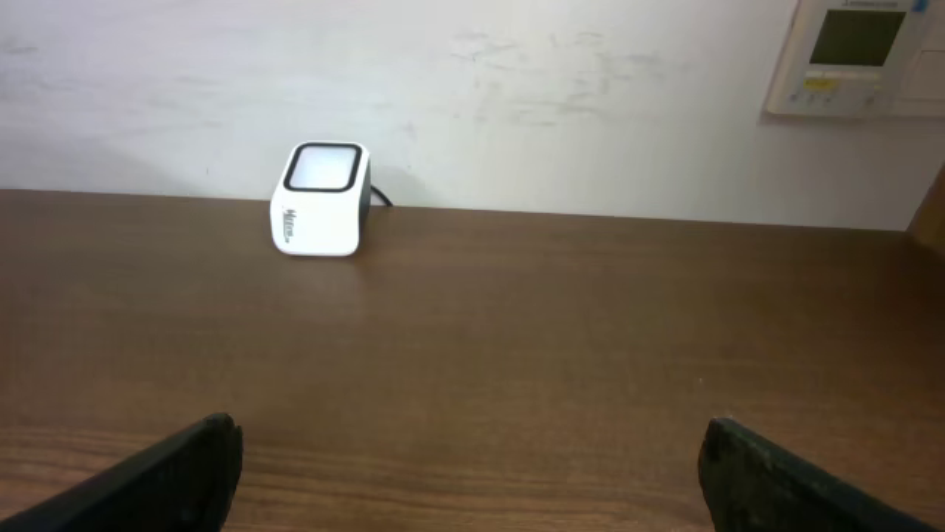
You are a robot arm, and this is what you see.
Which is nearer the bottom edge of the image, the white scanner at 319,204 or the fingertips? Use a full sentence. The fingertips are nearer the bottom of the image than the white scanner at 319,204.
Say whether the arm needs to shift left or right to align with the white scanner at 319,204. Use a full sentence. The white scanner at 319,204 is positioned to the gripper's left.
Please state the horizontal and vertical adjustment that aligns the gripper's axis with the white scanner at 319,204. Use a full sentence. In the end effector's frame, pointing the fingers straight at the white scanner at 319,204 calls for a shift of 15.2 centimeters to the left and 7.4 centimeters down.
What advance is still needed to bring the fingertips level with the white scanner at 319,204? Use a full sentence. Ignoring sideways offset, the white scanner at 319,204 is ahead of the fingertips along the approach axis by 38.9 centimeters.
